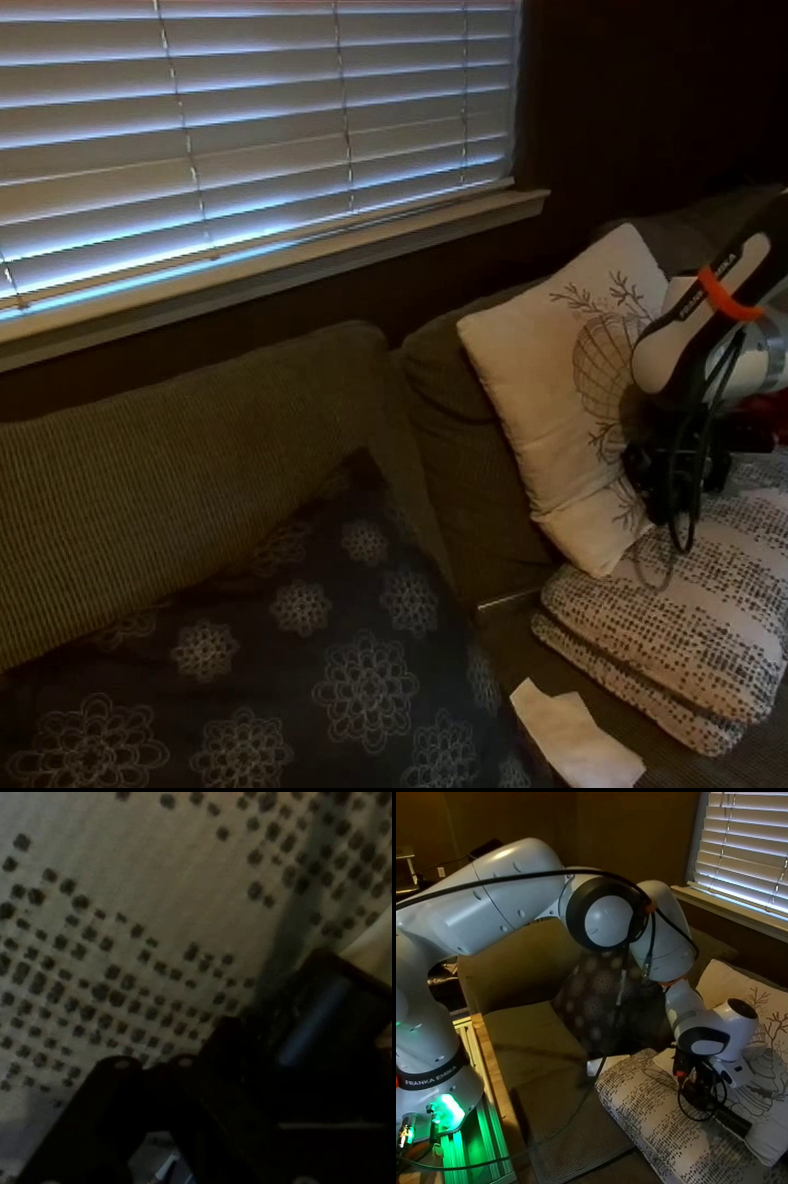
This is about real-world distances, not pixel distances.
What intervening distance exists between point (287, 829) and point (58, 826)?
0.08 meters

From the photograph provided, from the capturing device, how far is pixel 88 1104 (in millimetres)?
104

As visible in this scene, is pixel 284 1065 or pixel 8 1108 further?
pixel 8 1108

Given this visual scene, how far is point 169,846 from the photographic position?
0.13 metres

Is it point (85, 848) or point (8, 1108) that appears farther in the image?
point (8, 1108)

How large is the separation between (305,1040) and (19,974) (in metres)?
0.10

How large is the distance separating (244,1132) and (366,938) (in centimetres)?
9.8

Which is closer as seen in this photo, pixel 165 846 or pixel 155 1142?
pixel 165 846

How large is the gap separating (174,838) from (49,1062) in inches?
3.71

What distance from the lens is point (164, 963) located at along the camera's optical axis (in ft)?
0.47

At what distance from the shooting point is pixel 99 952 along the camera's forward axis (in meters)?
0.14

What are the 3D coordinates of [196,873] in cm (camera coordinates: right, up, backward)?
(0.0, 3.9, -13.5)

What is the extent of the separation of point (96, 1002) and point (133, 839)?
5.8 centimetres

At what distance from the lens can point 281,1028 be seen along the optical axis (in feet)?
0.46

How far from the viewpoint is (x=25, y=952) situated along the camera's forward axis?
0.14m

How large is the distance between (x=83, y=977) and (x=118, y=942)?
18 mm

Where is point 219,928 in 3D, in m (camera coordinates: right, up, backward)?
(0.008, 0.021, -0.141)

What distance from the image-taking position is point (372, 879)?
144mm

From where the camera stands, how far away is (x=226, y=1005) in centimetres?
15.0

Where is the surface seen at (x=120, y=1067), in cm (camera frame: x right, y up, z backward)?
(-2.3, -2.4, -12.2)

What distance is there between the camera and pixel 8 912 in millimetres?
138
